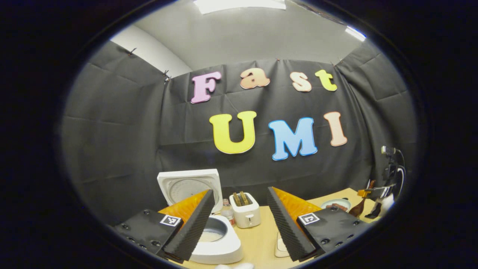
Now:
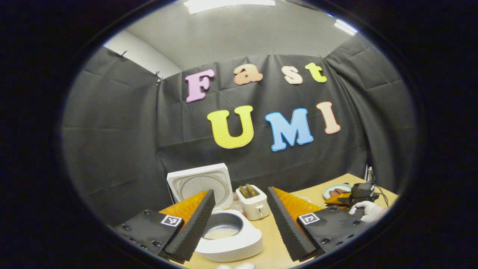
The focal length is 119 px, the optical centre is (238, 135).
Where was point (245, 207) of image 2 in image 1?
[235, 214]
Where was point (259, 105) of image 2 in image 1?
[263, 111]
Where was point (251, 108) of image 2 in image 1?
[254, 114]
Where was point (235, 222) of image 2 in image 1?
[221, 227]
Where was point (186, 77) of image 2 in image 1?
[193, 78]
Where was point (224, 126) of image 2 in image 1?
[226, 130]
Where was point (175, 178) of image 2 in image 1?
[165, 178]
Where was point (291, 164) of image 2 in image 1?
[291, 174]
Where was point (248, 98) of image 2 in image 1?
[253, 104]
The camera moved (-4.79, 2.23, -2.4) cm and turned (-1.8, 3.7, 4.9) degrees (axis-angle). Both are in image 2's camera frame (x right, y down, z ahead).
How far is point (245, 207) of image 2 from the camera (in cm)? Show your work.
In image 1: (235, 214)
Lens distortion: too large to triangulate
Depth by eye ≈ 54.3 cm
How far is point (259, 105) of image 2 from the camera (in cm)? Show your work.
In image 1: (263, 111)
Lens distortion: too large to triangulate
Depth by eye ≈ 92.3 cm
